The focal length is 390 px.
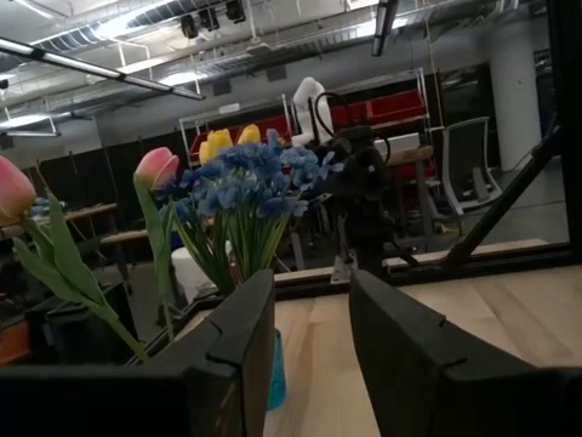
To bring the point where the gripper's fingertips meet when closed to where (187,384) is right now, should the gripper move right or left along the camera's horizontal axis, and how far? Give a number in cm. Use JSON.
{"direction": "left", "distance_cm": 1.7}

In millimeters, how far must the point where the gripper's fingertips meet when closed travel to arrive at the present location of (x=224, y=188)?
285

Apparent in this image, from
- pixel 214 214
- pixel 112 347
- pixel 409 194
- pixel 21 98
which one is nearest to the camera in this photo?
pixel 214 214

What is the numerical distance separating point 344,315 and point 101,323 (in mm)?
1979

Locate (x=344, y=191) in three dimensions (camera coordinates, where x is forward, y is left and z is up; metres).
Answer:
(0.563, -0.077, 0.039)

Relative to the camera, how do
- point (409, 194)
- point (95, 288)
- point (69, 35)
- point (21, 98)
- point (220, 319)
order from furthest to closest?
1. point (21, 98)
2. point (69, 35)
3. point (409, 194)
4. point (95, 288)
5. point (220, 319)

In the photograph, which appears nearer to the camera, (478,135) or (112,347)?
(112,347)

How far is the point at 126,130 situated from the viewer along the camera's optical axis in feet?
16.187

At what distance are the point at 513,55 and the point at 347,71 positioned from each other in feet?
6.405

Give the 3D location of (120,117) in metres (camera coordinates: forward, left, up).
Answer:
(4.922, 2.158, 1.281)

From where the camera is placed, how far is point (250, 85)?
16.010ft

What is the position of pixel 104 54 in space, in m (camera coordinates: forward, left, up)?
(4.082, 1.960, 1.729)

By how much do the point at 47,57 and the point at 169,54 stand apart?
1281mm

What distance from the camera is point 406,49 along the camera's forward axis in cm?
471.6

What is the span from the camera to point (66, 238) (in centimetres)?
28.7

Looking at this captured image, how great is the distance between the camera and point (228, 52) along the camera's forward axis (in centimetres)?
439.4

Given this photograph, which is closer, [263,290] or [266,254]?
[263,290]

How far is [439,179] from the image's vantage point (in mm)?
2873

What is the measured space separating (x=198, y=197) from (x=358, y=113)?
3474 mm

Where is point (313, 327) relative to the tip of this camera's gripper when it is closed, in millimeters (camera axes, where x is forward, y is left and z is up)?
(534, -28, -158)

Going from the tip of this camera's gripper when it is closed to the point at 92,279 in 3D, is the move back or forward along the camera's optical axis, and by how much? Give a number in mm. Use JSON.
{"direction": "forward", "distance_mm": 198}

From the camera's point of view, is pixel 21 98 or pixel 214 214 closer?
pixel 214 214

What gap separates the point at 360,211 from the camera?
0.695 metres

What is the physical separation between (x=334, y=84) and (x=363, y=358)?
5.062 meters

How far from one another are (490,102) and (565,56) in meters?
4.724

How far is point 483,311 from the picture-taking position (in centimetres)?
58.0

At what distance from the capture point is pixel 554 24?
0.610 metres
